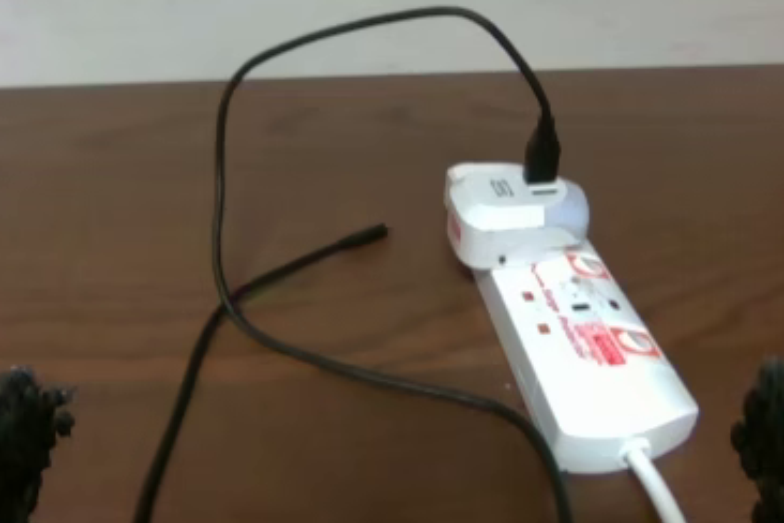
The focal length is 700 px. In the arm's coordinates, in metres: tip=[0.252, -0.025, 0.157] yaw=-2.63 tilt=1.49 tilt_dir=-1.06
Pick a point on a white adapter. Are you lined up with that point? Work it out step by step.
White adapter: pixel (513, 219)
Where the gripper would land if lowered straight down: below the picture
Gap right in the picture ~ 0.064 m
Gap up in the picture ~ 0.227 m
Picture right, in the arm's axes = (cos(yaw), sin(yaw)) = (cos(-2.63), sin(-2.63)) = (-0.872, -0.490)
Picture up, in the arm's axes = (-sin(yaw), cos(yaw)) = (0.490, -0.872)
Move = gap right * picture right + gap up * picture up = 0.064 * (-0.872, -0.490) + 0.227 * (0.490, -0.872) = (0.055, -0.229) m
Target = tip + move = (0.252, -0.025) + (0.055, -0.229) = (0.307, -0.254) m
Distance to move = sqrt(0.055**2 + (-0.229)**2) = 0.236 m
Lined up (within 0.02 m)? 0.236 >= 0.02, so no
